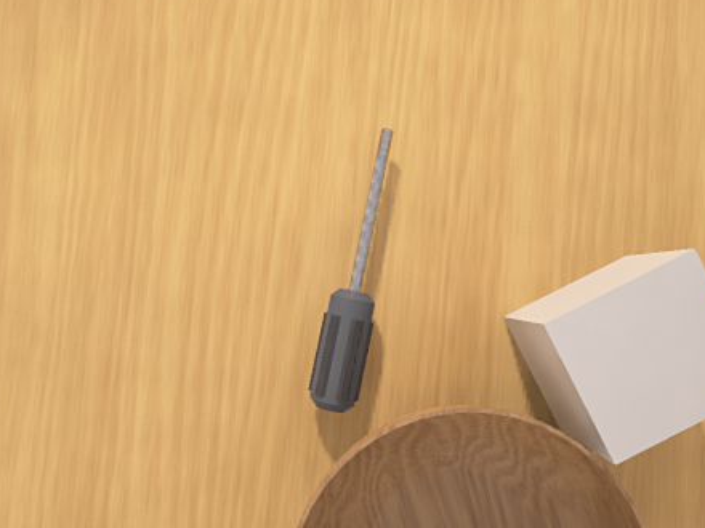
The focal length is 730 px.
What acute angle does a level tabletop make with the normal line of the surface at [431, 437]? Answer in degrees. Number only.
50
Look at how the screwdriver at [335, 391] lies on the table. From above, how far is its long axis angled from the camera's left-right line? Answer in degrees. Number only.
78
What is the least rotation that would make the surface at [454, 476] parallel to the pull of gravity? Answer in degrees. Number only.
88
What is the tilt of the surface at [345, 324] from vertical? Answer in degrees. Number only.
82
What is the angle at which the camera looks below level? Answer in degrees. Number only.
88
